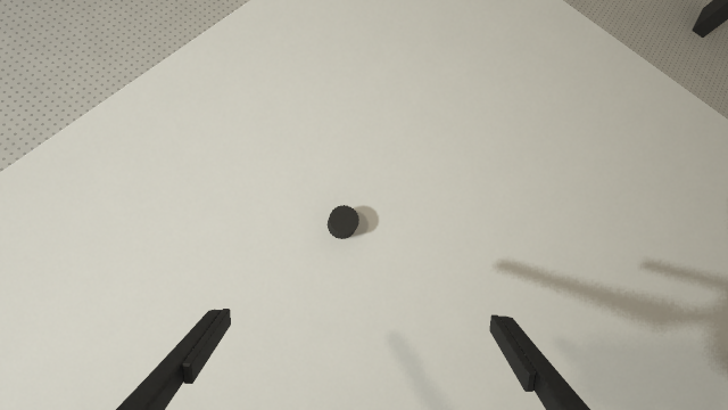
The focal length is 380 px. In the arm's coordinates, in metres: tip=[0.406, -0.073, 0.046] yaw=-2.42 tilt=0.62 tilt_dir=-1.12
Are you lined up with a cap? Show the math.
Cap: pixel (342, 221)
Going straight down, the gripper lands at: (320, 334)
Offset right in the picture ≈ 0.009 m
Offset up in the picture ≈ 0.075 m
Picture right, in the arm's axes = (cos(yaw), sin(yaw)) = (cos(-2.42), sin(-2.42)) = (-0.751, -0.661)
Picture up, in the arm's axes = (-sin(yaw), cos(yaw)) = (0.661, -0.751)
Move = offset right × picture right + offset up × picture up = 0.009 × (-0.751, -0.661) + 0.075 × (0.661, -0.751) = (0.043, -0.062) m
Goal = tip + move = (0.406, -0.073) + (0.043, -0.062) = (0.449, -0.135) m
Distance to move = √(0.043² + (-0.062)²) = 0.075 m
Lined up (within 0.02 m)? 0.075 ≥ 0.02, so no
